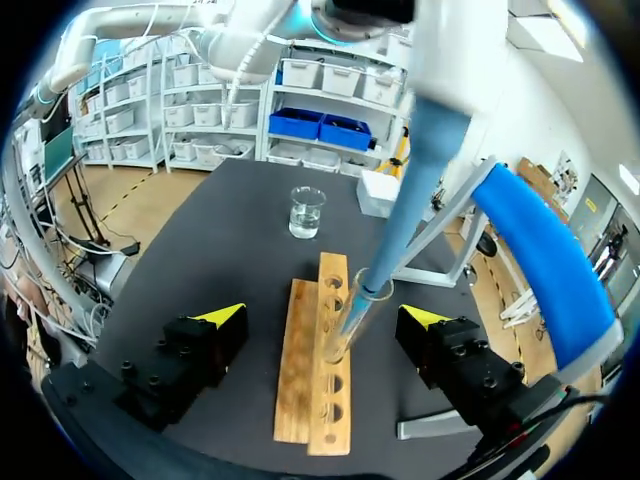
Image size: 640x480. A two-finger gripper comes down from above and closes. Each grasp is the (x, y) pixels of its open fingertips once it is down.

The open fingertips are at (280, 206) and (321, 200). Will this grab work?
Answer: Yes

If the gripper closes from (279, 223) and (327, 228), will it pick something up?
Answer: No

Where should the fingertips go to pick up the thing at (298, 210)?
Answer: [[284, 204], [328, 211]]

